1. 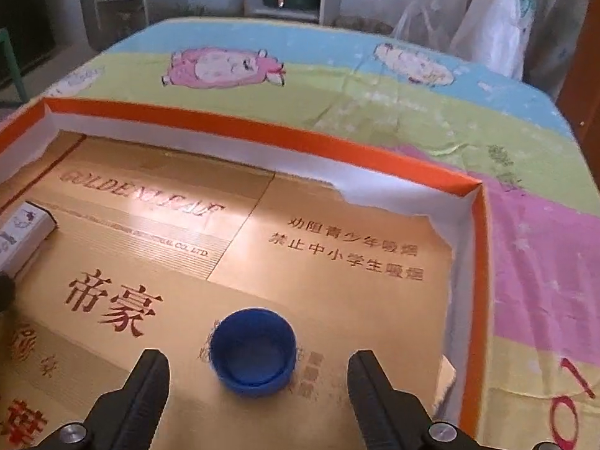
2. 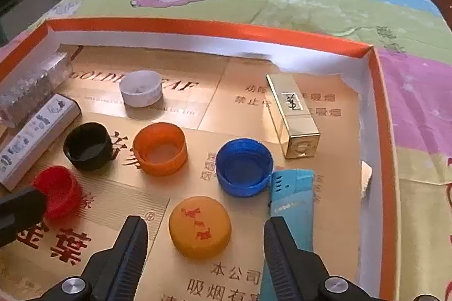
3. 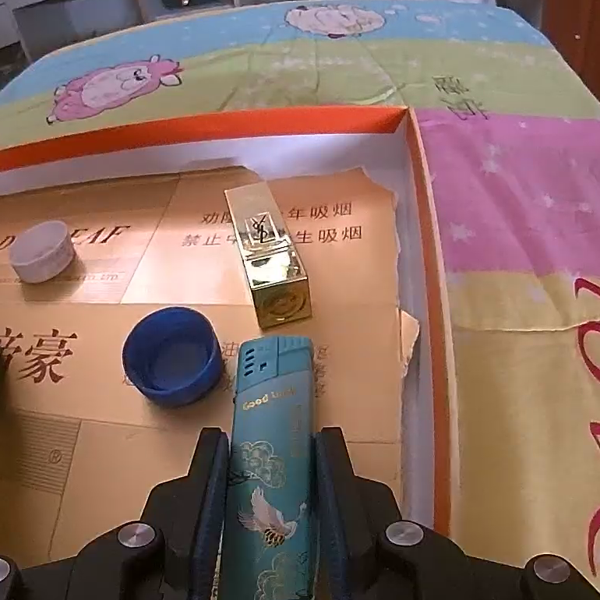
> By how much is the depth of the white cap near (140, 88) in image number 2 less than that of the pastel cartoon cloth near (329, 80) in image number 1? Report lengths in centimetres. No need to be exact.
9
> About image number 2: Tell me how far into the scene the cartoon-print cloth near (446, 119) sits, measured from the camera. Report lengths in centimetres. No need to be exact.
20
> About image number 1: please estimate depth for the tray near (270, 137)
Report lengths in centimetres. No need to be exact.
20
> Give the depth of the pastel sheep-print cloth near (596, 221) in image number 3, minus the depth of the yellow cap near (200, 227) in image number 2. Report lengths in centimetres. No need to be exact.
4
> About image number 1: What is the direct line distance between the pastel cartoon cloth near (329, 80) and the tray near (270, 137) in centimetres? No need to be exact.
15
